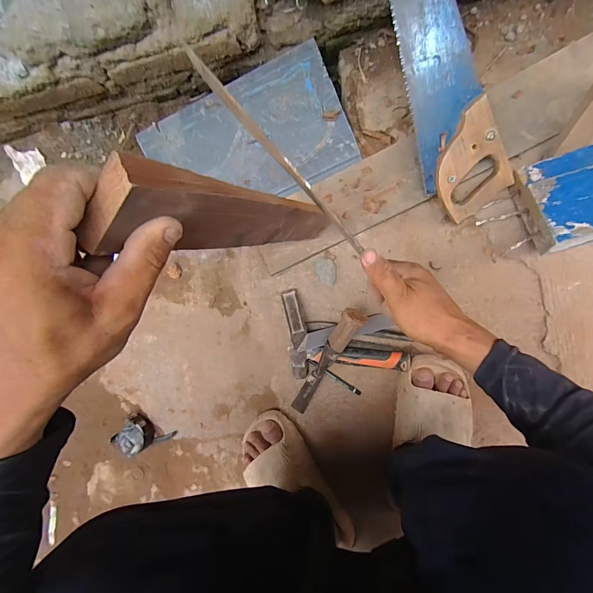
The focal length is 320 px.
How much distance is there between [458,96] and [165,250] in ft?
1.551

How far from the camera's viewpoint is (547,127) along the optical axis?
0.466m

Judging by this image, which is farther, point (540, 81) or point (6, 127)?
point (6, 127)

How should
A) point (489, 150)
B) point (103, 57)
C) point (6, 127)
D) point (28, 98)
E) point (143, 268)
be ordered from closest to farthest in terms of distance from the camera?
point (143, 268) < point (489, 150) < point (103, 57) < point (28, 98) < point (6, 127)

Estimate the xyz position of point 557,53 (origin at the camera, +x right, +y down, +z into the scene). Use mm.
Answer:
(412, -382, 470)

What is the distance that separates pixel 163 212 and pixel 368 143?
0.453 meters

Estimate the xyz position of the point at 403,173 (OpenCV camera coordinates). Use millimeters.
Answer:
(180, -202, 519)

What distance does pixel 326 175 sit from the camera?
1.835ft

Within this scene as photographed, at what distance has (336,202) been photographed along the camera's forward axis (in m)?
0.545

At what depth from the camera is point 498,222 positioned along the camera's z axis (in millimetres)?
511

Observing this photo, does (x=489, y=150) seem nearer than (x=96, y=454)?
Yes

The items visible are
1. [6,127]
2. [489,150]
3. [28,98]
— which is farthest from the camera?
[6,127]

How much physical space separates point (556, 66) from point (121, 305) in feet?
2.246

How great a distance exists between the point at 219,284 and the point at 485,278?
1.604ft

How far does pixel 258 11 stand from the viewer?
1.635 feet

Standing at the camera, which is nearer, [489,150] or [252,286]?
[489,150]

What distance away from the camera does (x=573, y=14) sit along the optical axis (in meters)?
0.469

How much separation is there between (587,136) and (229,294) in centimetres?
62.4

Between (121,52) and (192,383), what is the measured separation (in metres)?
0.558

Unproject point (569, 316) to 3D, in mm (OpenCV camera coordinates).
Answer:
(471, 34, 509)

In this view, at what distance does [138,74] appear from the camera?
0.550 metres

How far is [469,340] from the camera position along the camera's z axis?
30.4 cm

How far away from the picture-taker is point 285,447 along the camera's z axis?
1.935 ft
